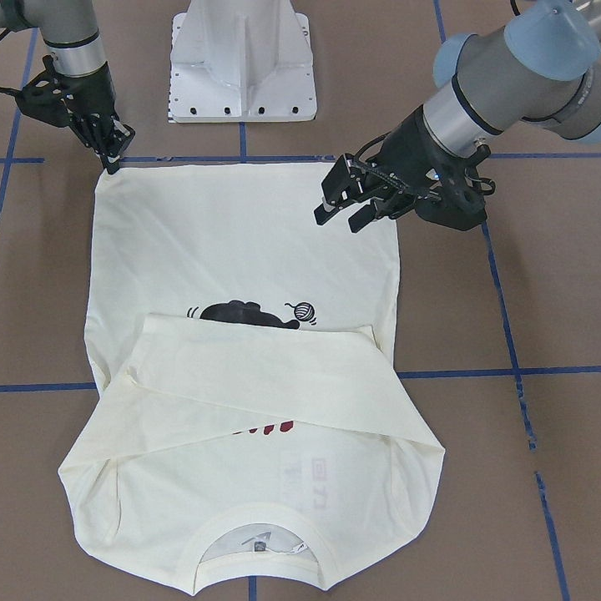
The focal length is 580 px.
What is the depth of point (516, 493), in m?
0.78
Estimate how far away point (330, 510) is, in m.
0.76
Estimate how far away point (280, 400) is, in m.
0.82
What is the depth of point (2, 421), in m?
0.79
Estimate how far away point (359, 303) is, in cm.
89.1
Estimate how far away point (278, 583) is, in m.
0.72
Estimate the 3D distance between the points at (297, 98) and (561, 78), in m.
0.61
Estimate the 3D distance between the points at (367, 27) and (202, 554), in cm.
99.5
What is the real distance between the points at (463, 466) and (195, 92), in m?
0.77
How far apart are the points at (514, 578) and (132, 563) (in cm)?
48.4
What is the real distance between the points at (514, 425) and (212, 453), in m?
0.43
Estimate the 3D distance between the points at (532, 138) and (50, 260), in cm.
86.5
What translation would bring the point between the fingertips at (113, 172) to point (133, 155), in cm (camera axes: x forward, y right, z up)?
2.5, 2.7, 3.4
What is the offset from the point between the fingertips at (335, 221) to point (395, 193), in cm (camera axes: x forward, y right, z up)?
-6.4, 6.4, 2.4
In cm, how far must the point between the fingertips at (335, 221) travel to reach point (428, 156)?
16.9
